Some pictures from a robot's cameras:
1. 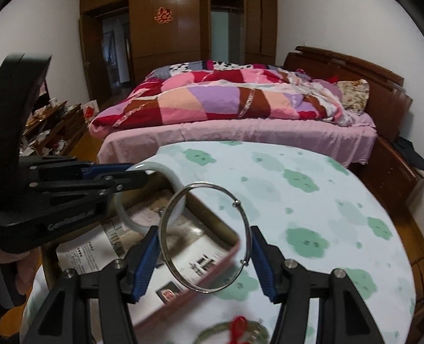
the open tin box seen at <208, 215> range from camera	7.7 in
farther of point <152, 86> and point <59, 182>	Point <152, 86>
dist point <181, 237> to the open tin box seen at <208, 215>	1.8 in
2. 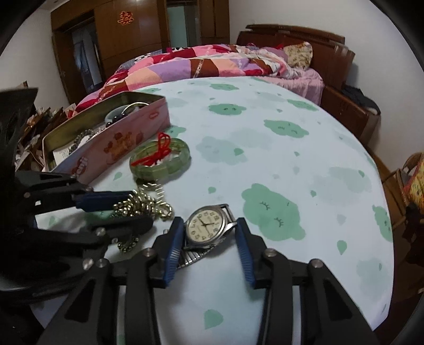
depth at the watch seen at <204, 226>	4.6 in
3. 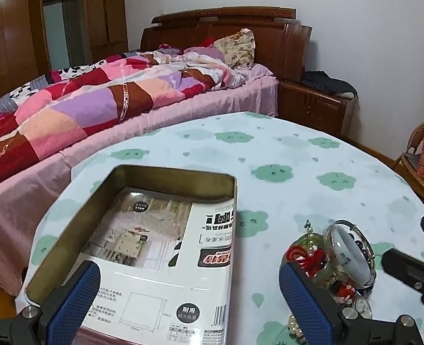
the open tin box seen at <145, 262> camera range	8.0 in
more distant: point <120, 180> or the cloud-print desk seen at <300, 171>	The cloud-print desk seen at <300, 171>
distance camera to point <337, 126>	54.9 in
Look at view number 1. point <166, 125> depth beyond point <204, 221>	22.2 in
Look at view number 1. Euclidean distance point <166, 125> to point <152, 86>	23.2 in
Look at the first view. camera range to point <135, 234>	7.9 in
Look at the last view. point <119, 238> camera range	8.9 in
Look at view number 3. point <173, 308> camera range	6.5 in
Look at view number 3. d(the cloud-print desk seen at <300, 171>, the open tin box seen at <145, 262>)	10.3 in
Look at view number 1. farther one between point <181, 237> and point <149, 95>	Point <149, 95>
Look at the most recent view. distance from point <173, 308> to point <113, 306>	2.0 in
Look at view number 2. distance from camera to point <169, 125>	9.4 in
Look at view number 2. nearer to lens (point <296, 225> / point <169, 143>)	Point <296, 225>
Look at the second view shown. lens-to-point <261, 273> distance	2.6 in
